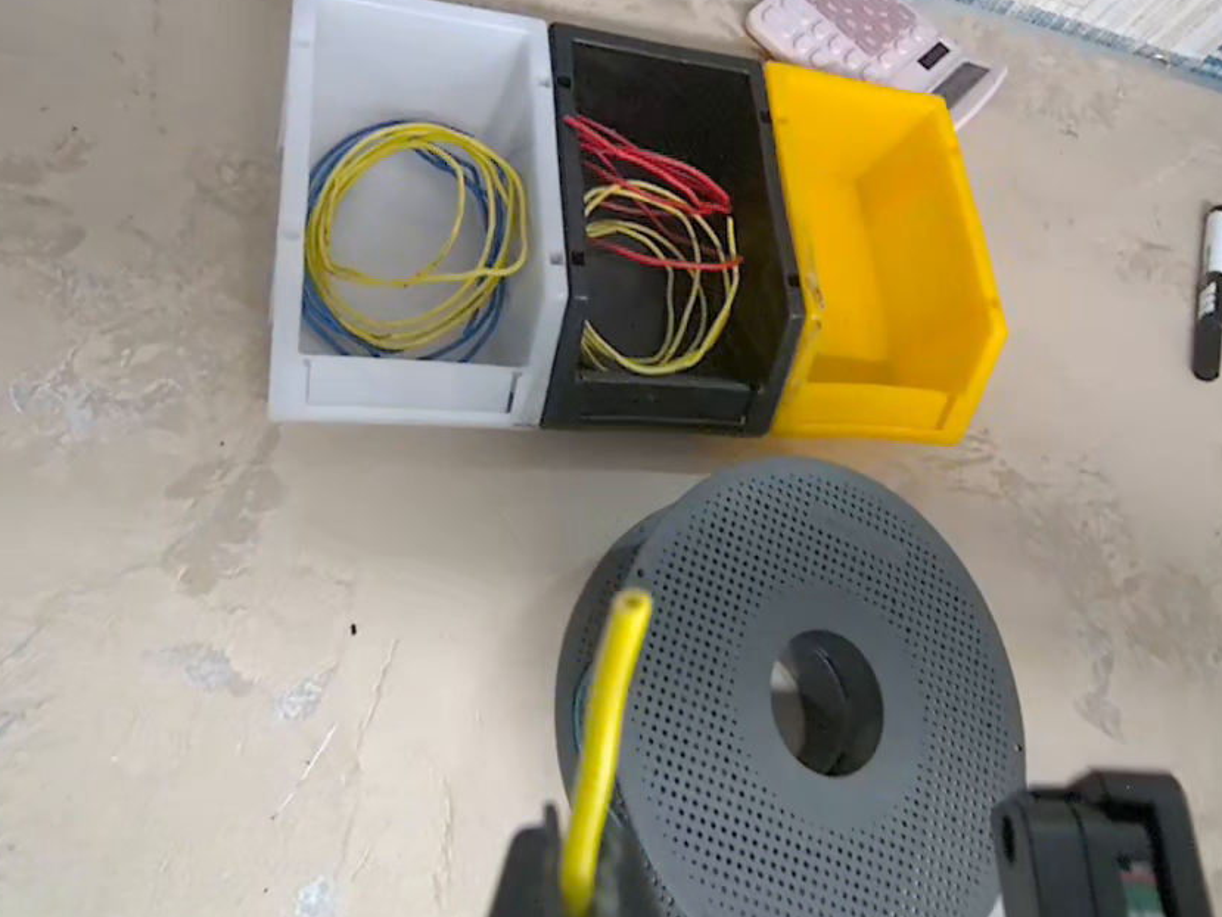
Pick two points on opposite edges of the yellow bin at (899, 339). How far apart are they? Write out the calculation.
True span ≈ 18.5 cm
Edge pixels: (885, 86), (889, 438)
Span in pixels = √((889 − 885)² + (438 − 86)²) = 352 px
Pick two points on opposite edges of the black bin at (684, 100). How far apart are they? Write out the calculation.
True span ≈ 18.4 cm
Edge pixels: (671, 428), (680, 49)
Span in pixels = √((680 − 671)² + (428 − 49)²) = 379 px
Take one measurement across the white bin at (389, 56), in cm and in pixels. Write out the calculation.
True span ≈ 18.5 cm
Edge pixels: (411, 423), (436, 2)
Span in pixels = √((436 − 411)² + (423 − 2)²) = 422 px
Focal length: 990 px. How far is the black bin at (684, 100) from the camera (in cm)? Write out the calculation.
Distance from the camera = focal length × true span ÷ span in pixels = 990 × 18.4 ÷ 379 = 48.1 cm
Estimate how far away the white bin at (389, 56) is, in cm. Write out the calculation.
Distance from the camera = focal length × true span ÷ span in pixels = 990 × 18.5 ÷ 422 = 43.4 cm
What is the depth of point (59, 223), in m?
0.448
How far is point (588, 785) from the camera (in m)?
0.093
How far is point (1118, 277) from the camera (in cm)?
68.6
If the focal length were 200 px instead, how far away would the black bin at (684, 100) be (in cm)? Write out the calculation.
Distance from the camera = focal length × true span ÷ span in pixels = 200 × 18.4 ÷ 379 = 9.7 cm
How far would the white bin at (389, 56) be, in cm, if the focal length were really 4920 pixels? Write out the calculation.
Distance from the camera = focal length × true span ÷ span in pixels = 4920 × 18.5 ÷ 422 = 215.7 cm
